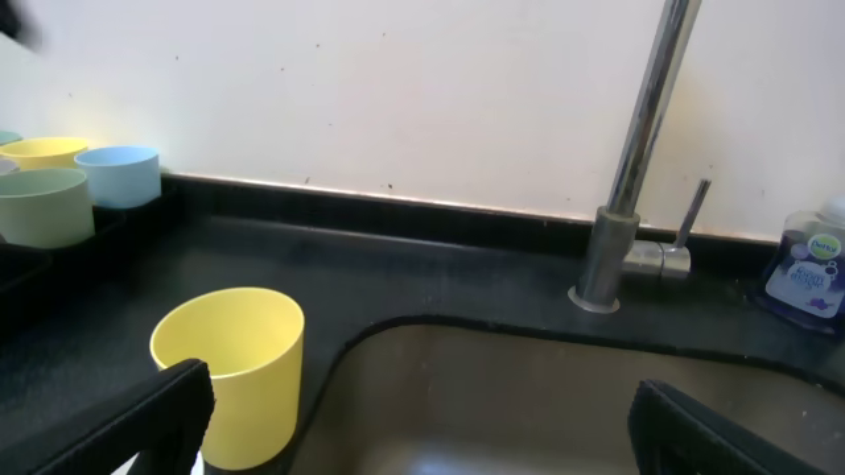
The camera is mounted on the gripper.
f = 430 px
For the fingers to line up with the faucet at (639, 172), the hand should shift seven inches right.
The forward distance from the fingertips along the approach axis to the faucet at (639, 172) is eleven inches.
